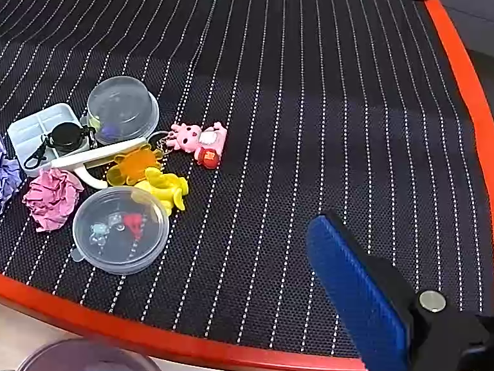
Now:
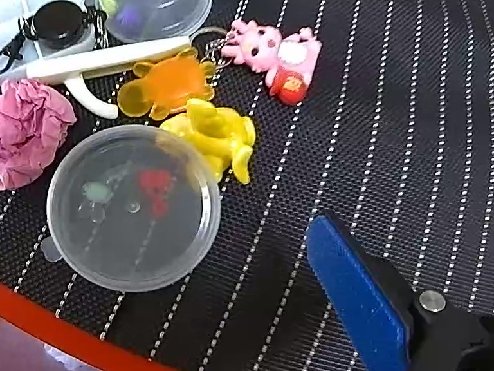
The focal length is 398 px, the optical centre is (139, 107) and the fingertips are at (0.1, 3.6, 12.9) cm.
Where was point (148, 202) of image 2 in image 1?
[130, 232]
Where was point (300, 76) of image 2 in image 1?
[214, 151]
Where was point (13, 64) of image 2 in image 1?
[41, 163]
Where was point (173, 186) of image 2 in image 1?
[142, 216]
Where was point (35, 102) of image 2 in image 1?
[60, 178]
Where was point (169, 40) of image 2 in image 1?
[133, 140]
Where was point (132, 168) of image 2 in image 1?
[119, 212]
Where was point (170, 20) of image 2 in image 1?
[133, 129]
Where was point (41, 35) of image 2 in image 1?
[56, 144]
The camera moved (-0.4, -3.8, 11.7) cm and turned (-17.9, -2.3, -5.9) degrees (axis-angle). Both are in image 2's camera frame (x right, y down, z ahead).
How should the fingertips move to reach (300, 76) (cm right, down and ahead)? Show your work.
Same point in image 1: (214, 151)
Lens distortion: too large to triangulate
Estimated depth ≈ 16.5 cm
Right of the camera ≈ 7.1 cm
Down from the camera ≈ -1.3 cm
Offset = (right, down, depth) − fingertips = (7.1, -1.3, 16.5) − (0.1, 3.6, 12.9) = (7.0, -4.9, 3.6) cm
Between the fingers? no
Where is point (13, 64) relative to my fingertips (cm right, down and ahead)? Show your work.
Same point in image 1: (41, 163)
Lens distortion: small
With the camera's turn undone = (41, 163) rotated by (17.9, 2.3, 5.9) degrees = (58, 28)
Parallax in x = 58 − 13 = 45 px
Pixels from centre = 58 − 139 = -81 px
Depth = (focal length × move right − pixels from centre × move ahead) ÷ parallax = (398 × (-0.4) − (-81) × 11.7) ÷ 45 = (-159.2 − (-947.7)) ÷ 45 = 788.5 ÷ 45 = 17.5 cm
Right of the camera ≈ -5.7 cm
Down from the camera ≈ -2.0 cm
Offset = (right, down, depth) − fingertips = (-5.7, -2.0, 17.5) − (0.1, 3.6, 12.9) = (-5.8, -5.6, 4.6) cm
Between the fingers? no
